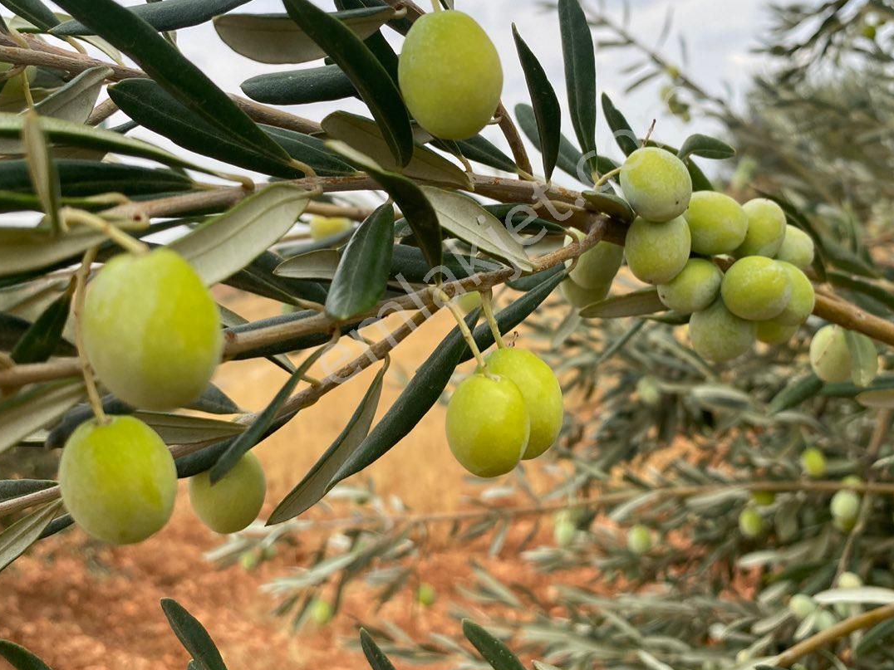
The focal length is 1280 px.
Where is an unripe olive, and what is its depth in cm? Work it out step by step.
Pixel: (151, 330)
Endpoints: (132, 254), (170, 410)
Size in pixels = sqrt((170 - 132)^2 + (410 - 254)^2) = 161 px
Real size: about 2.1 cm
Depth = focal length * real size / size in pixels = 1280 * 2.1 / 161 = 16.7 cm
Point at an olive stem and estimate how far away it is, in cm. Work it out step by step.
Pixel: (80, 336)
Endpoints: (84, 253), (98, 423)
Size in pixels = sqrt((98 - 84)^2 + (423 - 253)^2) = 171 px
Real size: about 2.4 cm
Depth = focal length * real size / size in pixels = 1280 * 2.4 / 171 = 18.0 cm
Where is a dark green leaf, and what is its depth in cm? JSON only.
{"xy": [156, 59], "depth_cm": 20.6}
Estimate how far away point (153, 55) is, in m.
0.205
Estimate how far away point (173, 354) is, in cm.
17.1
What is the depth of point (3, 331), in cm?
19.7
